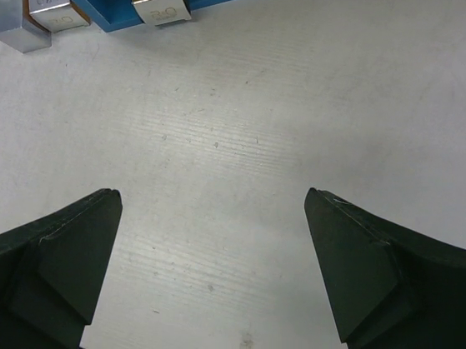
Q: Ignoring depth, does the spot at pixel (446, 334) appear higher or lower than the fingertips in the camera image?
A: lower
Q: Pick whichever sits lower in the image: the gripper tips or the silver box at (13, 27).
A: the gripper tips
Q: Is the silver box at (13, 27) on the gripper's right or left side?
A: left
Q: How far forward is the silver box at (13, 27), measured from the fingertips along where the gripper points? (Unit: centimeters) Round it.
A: 22
